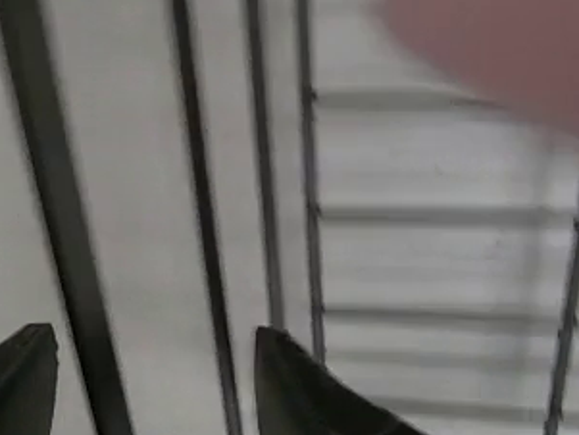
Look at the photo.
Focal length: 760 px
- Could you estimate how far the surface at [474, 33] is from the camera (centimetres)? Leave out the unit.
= 18.7
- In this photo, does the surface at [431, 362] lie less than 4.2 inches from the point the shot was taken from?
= No.
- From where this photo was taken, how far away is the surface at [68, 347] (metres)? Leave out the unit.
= 0.256
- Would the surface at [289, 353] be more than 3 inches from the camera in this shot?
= Yes.
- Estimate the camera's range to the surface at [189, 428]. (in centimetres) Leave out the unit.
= 26.9
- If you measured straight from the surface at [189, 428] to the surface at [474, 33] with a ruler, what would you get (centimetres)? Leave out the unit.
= 16.5
